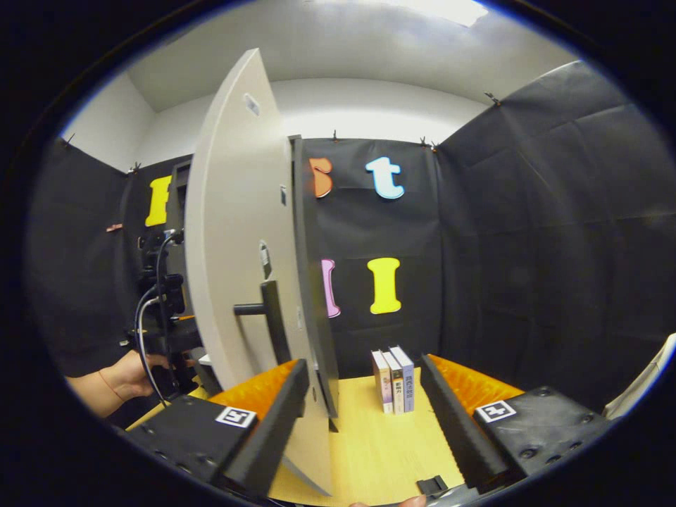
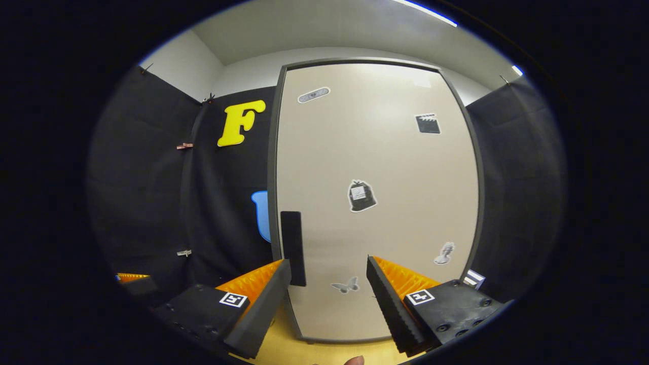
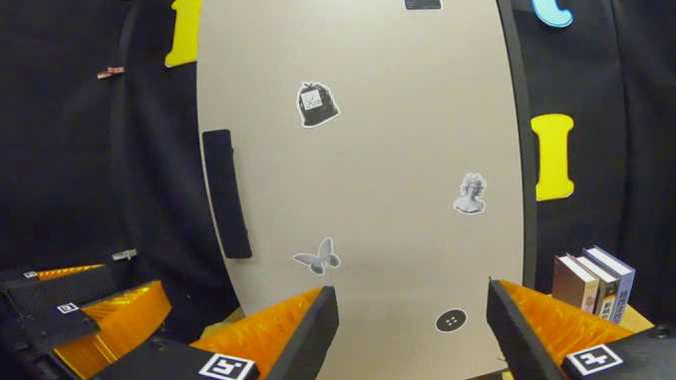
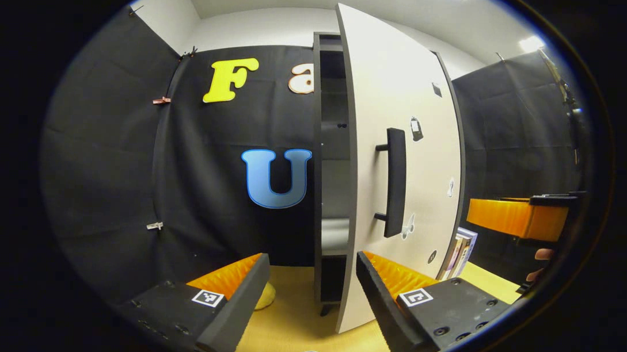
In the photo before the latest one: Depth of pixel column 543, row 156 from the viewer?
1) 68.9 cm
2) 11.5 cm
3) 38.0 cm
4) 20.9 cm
1)

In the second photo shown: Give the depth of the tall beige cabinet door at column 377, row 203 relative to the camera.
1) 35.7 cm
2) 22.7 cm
2)

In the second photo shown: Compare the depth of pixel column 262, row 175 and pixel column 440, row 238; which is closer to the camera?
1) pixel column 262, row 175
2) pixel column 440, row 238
2)

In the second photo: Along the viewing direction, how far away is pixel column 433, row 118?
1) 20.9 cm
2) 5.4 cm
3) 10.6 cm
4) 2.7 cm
1)

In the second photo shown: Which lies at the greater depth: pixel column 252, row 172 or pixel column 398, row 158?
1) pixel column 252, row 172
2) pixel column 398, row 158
1)

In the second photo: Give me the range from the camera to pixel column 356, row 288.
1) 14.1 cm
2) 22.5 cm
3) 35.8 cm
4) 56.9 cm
2)

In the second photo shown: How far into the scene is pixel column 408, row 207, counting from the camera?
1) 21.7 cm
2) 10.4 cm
1)

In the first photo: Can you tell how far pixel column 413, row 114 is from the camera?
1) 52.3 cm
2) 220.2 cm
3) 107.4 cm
3)

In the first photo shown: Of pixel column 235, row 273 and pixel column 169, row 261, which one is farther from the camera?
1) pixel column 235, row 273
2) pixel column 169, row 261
2)

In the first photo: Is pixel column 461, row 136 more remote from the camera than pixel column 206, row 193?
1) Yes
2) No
1)

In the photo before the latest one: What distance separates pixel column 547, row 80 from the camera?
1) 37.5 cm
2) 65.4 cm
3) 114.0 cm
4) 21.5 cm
2)

